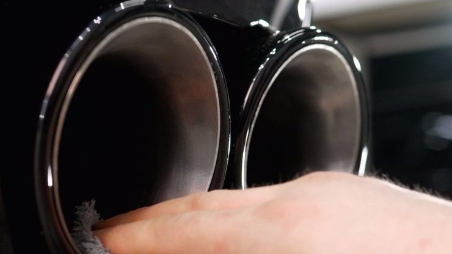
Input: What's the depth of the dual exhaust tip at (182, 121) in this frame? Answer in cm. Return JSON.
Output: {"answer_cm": 54.9}
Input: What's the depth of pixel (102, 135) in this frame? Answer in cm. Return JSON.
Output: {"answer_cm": 57.2}
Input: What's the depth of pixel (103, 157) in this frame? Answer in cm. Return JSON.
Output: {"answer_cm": 57.2}
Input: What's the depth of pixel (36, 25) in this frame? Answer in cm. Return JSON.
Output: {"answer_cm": 51.3}
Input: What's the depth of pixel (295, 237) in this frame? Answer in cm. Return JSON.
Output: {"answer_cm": 43.9}
